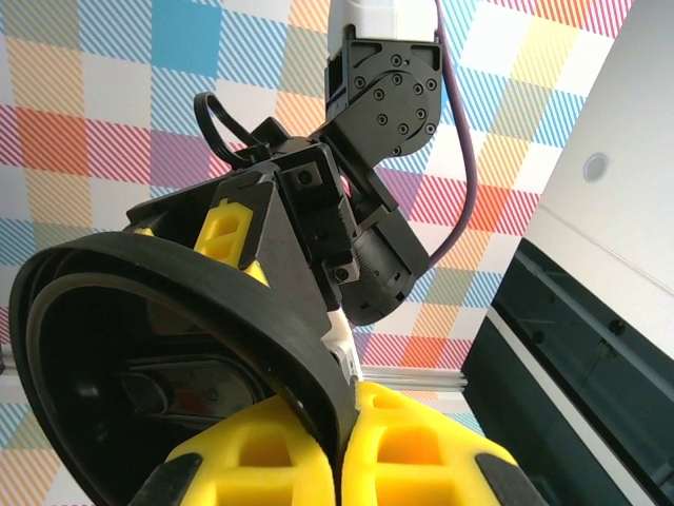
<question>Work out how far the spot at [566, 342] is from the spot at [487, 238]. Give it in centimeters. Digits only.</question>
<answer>259.5</answer>
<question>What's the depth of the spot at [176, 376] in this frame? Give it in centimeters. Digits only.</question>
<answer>10.9</answer>
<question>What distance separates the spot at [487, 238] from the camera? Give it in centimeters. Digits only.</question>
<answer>84.9</answer>
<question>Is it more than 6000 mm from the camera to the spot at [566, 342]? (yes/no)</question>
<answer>No</answer>
